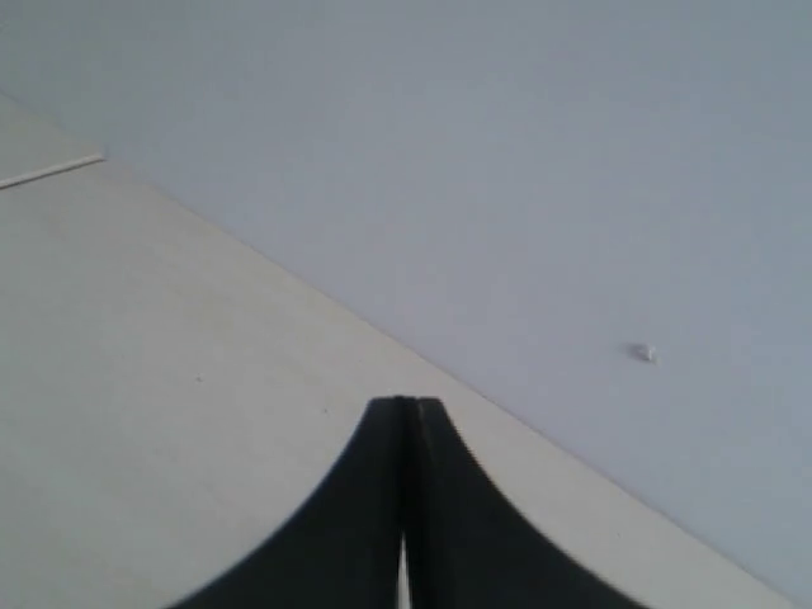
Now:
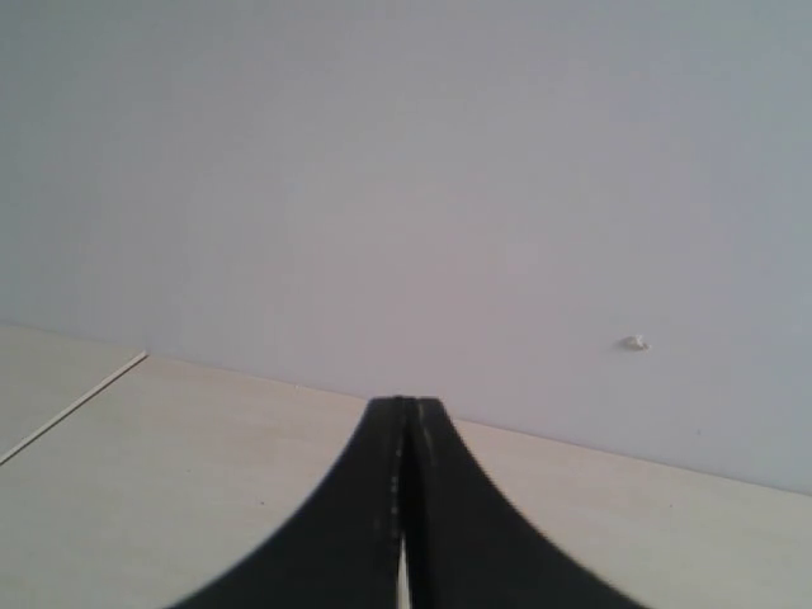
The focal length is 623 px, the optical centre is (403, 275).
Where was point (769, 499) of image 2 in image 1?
[698, 549]
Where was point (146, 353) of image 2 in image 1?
[102, 157]
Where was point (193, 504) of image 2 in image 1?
[113, 351]
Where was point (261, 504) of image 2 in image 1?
[192, 379]
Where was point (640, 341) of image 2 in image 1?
[650, 353]
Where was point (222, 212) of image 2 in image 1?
[253, 28]
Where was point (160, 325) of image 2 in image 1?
[130, 132]
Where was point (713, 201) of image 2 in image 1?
[805, 239]
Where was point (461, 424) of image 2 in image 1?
[423, 365]
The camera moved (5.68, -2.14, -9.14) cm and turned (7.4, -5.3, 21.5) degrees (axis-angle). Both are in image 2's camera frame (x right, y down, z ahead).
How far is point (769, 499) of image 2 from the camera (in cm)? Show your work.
Same point in image 1: (698, 549)
Lens distortion: small
Without the rotation = (698, 549) rotated by (-7.4, 5.3, -21.5) degrees = (898, 511)
Disparity in x = 898 - 769 = 129 px
Pixels from centre = 898 - 403 = 495 px
Depth = (focal length × move right - pixels from centre × move ahead) / disparity = (623 × 5.68 - 495 × (-9.14)) / 129 = (3538.64 - (-4524.3)) / 129 = 8062.94 / 129 = 62.5 cm
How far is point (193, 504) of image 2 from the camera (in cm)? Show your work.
Same point in image 1: (113, 351)
Lens distortion: small
Without the rotation = (113, 351) rotated by (-7.4, 5.3, -21.5) degrees = (233, 520)
Disparity in x = 233 - 193 = 40 px
Pixels from centre = 233 - 403 = -170 px
Depth = (focal length × move right - pixels from centre × move ahead) / disparity = (623 × 5.68 - (-170) × (-9.14)) / 40 = (3538.64 - 1553.8) / 40 = 1984.84 / 40 = 49.6 cm
